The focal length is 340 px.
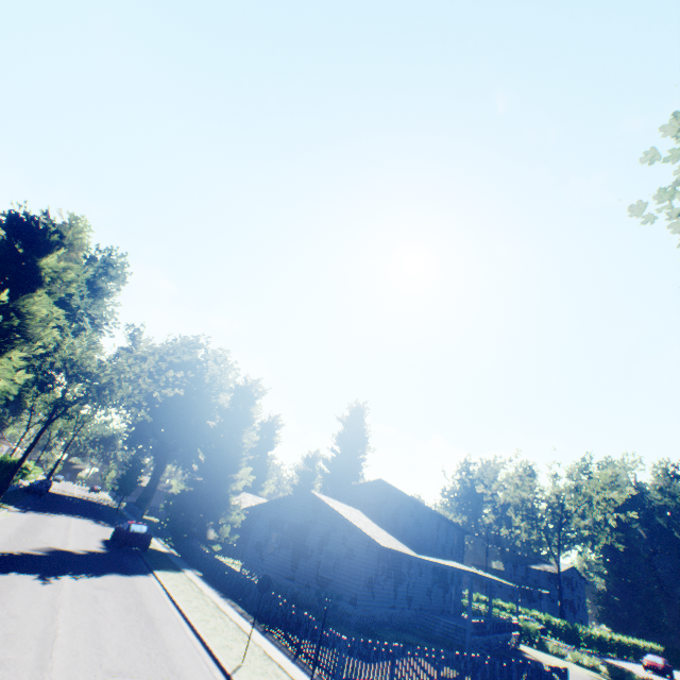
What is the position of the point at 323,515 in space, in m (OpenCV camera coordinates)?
(-1.16, 12.38, 23.94)

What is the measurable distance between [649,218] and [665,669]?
5783 centimetres

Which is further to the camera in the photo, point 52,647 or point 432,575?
point 432,575

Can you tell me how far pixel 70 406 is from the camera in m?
30.3

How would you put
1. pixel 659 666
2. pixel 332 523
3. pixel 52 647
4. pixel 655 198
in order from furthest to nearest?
pixel 659 666 > pixel 332 523 > pixel 52 647 > pixel 655 198

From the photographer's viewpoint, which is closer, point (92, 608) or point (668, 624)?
point (92, 608)

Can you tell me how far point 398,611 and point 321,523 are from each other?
7.91 m

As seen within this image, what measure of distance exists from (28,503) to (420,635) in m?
37.8

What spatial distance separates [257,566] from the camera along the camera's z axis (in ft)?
80.5

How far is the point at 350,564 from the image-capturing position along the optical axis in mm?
21156

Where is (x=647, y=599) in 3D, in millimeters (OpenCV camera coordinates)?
(58692, 49569, 64875)

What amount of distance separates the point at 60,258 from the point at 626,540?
10134 centimetres

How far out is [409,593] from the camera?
82.4 feet

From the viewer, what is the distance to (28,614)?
32.7 ft

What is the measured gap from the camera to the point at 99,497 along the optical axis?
70688 mm

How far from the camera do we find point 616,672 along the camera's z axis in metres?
27.0

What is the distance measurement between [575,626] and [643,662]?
6.36 m

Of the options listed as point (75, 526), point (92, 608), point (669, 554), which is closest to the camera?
point (92, 608)

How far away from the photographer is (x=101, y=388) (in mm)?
30297

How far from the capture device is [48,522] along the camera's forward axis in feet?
85.3

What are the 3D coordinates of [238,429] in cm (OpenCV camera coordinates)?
(-922, 816, 3089)

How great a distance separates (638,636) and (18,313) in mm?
100514

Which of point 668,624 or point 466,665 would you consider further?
point 668,624
